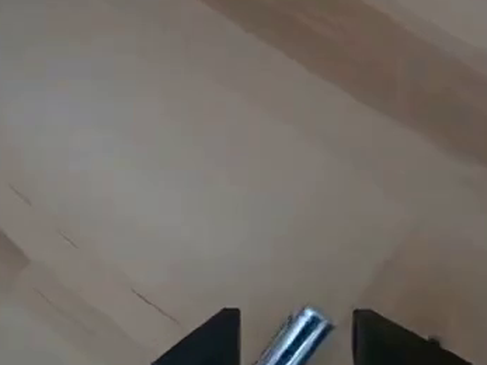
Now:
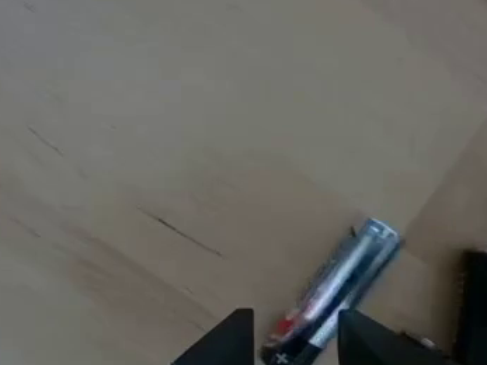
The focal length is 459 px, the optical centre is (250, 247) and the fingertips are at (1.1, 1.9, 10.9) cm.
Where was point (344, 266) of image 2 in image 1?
[282, 344]
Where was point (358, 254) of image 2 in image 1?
[295, 334]
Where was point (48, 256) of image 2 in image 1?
[61, 324]
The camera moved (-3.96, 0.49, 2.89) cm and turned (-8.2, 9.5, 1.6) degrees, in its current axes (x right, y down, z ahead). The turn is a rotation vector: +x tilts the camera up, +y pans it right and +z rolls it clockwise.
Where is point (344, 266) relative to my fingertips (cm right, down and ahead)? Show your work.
Same point in image 1: (282, 344)
Lens distortion: small
Without the rotation = (282, 344) rotated by (8.2, -9.5, -1.6) degrees = (207, 277)
Disparity in x = 207 - 344 = -137 px
Pixels from centre = 207 - 250 = -43 px
Depth = (focal length * move right - pixels from centre * move ahead) / disparity = (459 * (-3.96) - (-43) * 2.89) / (-137) = (-1817.64 - (-124.27)) / (-137) = -1693.37 / (-137) = 12.4 cm
Right of the camera = (x - centre x) * depth / focal length = (344 - 250) * 12.4 / 459 = 2.5 cm
Down from the camera = (y - centre y) * depth / focal length = (266 - 247) * 12.4 / 459 = 0.5 cm
From the fingertips = (right, down, depth) - fingertips = (2.5, 0.5, 12.4) - (1.1, 1.9, 10.9) = (1.4, -1.4, 1.5) cm
Would the fingertips close on that exact spot? no
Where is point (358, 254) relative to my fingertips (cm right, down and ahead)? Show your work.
Same point in image 1: (295, 334)
Lens distortion: small
Without the rotation = (295, 334) rotated by (8.2, -9.5, -1.6) degrees = (220, 267)
Disparity in x = 220 - 358 = -138 px
Pixels from centre = 220 - 250 = -30 px
Depth = (focal length * move right - pixels from centre * move ahead) / disparity = (459 * (-3.96) - (-30) * 2.89) / (-138) = (-1817.64 - (-86.7)) / (-138) = -1730.94 / (-138) = 12.5 cm
Right of the camera = (x - centre x) * depth / focal length = (358 - 250) * 12.5 / 459 = 2.9 cm
Down from the camera = (y - centre y) * depth / focal length = (254 - 247) * 12.5 / 459 = 0.2 cm
From the fingertips = (right, down, depth) - fingertips = (2.9, 0.2, 12.5) - (1.1, 1.9, 10.9) = (1.8, -1.7, 1.6) cm
Would the fingertips close on that exact spot? no
